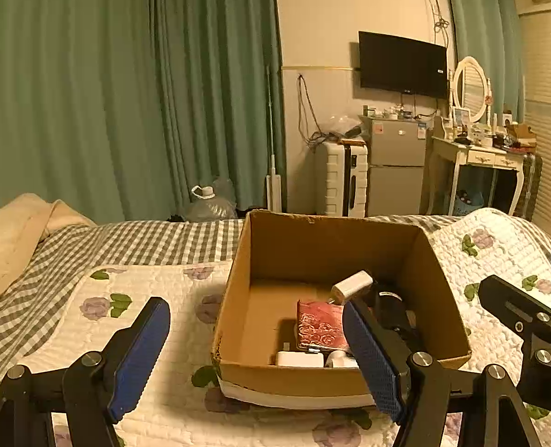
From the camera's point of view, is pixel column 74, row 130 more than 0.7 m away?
Yes.
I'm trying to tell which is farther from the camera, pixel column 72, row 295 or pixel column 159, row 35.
Of pixel column 72, row 295 and pixel column 159, row 35, the camera is farther from pixel column 159, row 35.
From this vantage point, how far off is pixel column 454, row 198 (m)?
Pixel column 454, row 198 has a depth from the camera of 1.74 m.
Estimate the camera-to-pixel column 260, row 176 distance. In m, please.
The range from the camera to pixel column 260, row 176 is 2.22 m.
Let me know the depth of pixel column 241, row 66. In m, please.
From the lens, pixel column 241, row 66 is about 1.89 m away.
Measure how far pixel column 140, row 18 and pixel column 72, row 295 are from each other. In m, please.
Going straight from pixel column 140, row 18 to pixel column 72, row 295 covers 2.02 m.
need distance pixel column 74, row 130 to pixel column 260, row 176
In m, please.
The distance from pixel column 74, row 130 to pixel column 260, row 176 is 1.45 m.
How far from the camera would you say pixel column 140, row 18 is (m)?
The distance between the lens and pixel column 140, row 18 is 1.45 m.
